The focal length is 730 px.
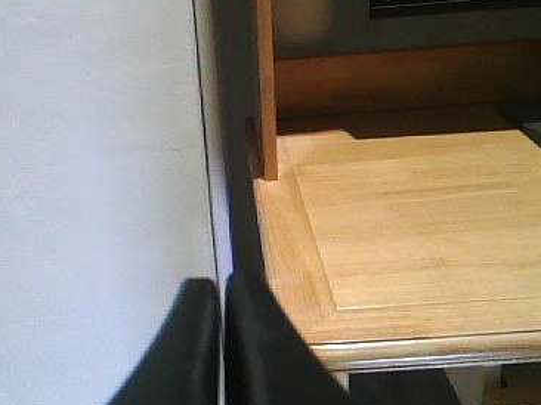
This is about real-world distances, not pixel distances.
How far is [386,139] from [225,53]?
0.729 ft

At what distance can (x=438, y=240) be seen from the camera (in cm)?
64.1

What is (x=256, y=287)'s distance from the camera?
0.378 ft

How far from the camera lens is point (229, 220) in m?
0.887

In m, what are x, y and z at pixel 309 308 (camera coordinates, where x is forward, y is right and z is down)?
(0.553, 0.029, 0.078)

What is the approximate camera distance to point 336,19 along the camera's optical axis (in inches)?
38.80

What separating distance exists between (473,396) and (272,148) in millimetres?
325

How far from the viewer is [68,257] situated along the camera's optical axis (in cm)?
80.7

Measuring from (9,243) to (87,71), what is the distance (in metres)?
0.217

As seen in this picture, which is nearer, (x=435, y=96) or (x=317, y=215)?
(x=317, y=215)

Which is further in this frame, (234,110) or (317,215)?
(234,110)

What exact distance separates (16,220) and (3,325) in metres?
0.135

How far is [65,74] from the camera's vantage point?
2.372 ft

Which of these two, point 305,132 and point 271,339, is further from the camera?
point 305,132

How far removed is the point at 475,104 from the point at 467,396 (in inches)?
20.20

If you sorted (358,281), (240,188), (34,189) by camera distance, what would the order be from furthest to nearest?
(240,188)
(34,189)
(358,281)

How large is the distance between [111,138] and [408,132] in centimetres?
36.6

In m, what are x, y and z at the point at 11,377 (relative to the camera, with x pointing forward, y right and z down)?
(0.865, -0.305, 0.206)

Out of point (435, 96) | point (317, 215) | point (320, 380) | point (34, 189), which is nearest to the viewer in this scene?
point (320, 380)

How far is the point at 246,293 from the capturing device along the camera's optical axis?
11.1 cm

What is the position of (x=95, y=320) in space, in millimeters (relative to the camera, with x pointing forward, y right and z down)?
(841, -200, 134)

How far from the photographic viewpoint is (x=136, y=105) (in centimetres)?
74.1

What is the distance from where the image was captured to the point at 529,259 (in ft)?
1.987
